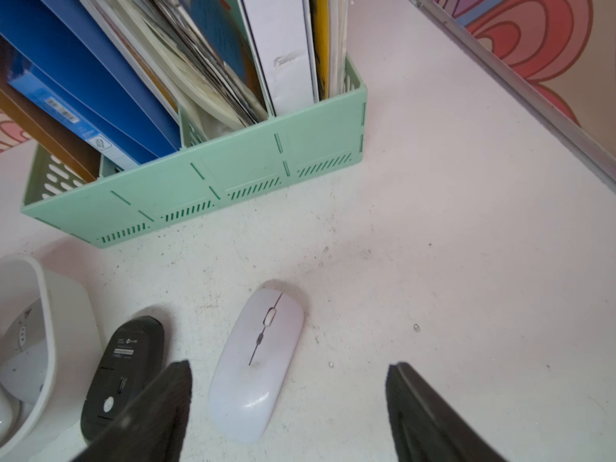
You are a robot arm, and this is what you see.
(1) what depth is the surface at (46, 275) at
Measure in mm. A rough figure will do. Leave out the unit.
Solution: 237
(2) How far into the scene is the surface at (312, 447), counting from the camera in mm? A rough figure will do. Leave out the unit.
Solution: 203
(3) In three-dimensional space, how far apart are the surface at (46, 275) and the surface at (312, 447) in mm? A rough figure will do. Leave out the unit.
Solution: 286
(4) Report the point-to-point distance between the surface at (548, 284) and the surface at (471, 19). Measure in mm. A rough figure will do. Leave out the unit.
Solution: 392
(5) Depth-wise, the surface at (471, 19) or the surface at (385, 270): which comes first?
Solution: surface at (385, 270)
